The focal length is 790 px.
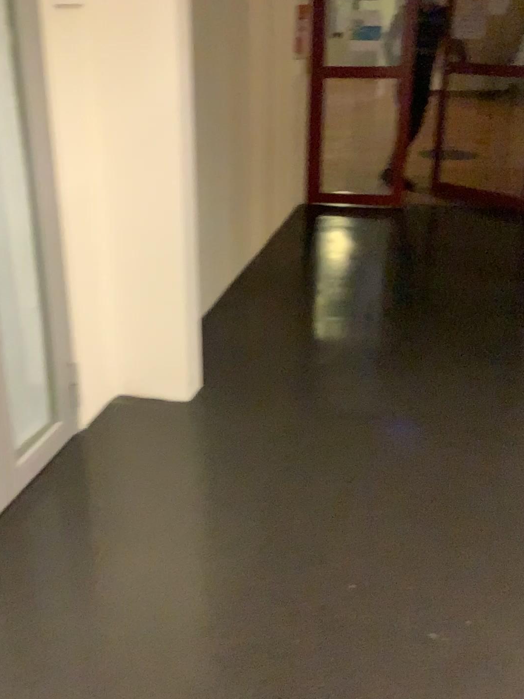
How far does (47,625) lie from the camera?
2074mm

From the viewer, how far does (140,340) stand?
322 cm

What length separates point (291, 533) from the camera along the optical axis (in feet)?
7.98

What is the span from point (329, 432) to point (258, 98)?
233 centimetres

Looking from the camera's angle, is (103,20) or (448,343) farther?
(448,343)

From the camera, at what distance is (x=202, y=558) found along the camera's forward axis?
7.62ft

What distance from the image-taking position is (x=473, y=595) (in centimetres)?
219

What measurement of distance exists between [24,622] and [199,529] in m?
0.58

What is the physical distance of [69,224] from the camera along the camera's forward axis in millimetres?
2743

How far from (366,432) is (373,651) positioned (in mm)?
1084

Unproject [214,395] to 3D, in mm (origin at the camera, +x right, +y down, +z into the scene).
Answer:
(-196, 188, 3262)

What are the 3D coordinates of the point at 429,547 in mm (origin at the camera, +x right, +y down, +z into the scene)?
(492, 582, 2375)

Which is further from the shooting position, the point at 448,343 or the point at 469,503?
the point at 448,343

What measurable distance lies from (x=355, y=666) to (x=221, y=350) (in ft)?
6.28

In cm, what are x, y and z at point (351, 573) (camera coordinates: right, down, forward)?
(25, 63, 227)

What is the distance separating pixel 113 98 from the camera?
9.01ft

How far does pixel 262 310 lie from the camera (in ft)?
13.7

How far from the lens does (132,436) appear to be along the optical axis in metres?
2.96

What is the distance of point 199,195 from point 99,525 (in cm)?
128

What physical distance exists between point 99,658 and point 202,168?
1.85m
